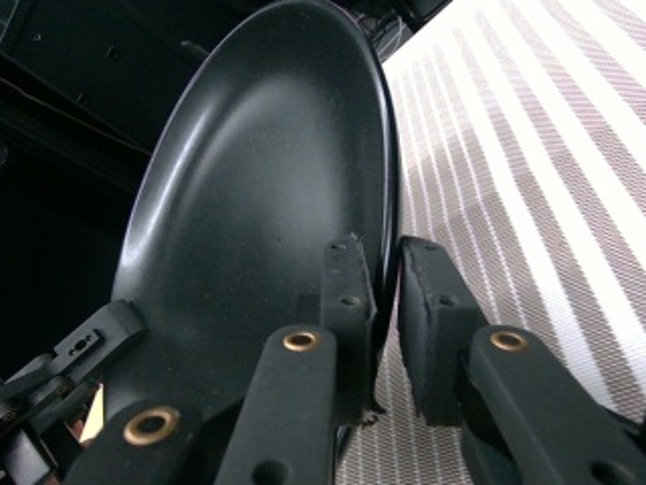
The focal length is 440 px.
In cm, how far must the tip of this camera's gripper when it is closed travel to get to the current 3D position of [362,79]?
7.2

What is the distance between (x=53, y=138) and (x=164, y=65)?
1.574 ft

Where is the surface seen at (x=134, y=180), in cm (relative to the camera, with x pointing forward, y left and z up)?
(165.9, 69.9, 22.8)

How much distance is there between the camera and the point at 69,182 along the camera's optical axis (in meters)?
1.542

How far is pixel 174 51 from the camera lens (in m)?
1.684

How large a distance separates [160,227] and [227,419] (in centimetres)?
20.2

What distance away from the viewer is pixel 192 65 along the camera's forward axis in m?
1.721

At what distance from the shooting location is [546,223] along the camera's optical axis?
233mm

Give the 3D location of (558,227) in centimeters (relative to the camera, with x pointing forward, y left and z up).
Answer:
(22.7, -12.5, 0.8)

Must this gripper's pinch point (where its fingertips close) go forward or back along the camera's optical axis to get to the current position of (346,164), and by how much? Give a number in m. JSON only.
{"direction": "forward", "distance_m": 0.053}

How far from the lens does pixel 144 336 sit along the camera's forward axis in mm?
231

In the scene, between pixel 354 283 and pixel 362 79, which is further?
pixel 362 79

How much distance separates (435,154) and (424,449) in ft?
0.683

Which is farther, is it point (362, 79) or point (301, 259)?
point (301, 259)

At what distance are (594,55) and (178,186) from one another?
263mm

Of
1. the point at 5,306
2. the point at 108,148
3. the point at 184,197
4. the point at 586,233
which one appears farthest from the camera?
the point at 108,148

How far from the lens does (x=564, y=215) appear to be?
0.746 ft

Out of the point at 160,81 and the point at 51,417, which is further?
the point at 160,81

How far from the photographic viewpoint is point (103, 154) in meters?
1.613

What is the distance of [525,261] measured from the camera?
23.2 centimetres

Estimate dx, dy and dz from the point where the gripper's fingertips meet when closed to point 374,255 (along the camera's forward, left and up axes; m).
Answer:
(0.009, 0.000, 0.003)

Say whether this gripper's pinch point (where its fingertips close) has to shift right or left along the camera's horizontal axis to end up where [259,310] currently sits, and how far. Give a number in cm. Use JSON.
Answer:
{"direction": "left", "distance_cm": 4.0}

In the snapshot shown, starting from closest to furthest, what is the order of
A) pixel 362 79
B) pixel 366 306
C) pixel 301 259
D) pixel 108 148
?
pixel 366 306
pixel 362 79
pixel 301 259
pixel 108 148

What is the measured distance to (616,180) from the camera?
21.4 centimetres

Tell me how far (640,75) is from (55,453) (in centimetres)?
36.7

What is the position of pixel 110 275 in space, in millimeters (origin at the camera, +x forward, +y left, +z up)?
(1675, 795, -125)
